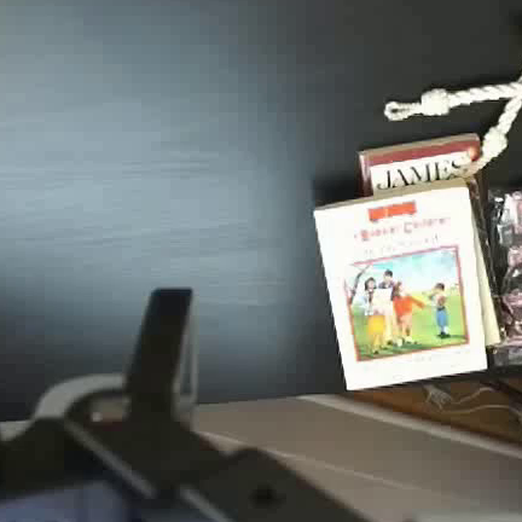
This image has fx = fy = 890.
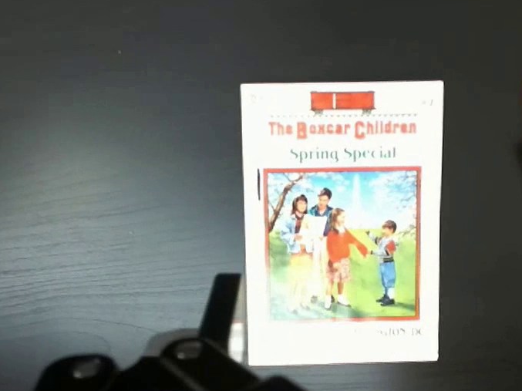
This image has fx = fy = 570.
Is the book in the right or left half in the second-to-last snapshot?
Right

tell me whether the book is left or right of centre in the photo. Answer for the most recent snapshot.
Right

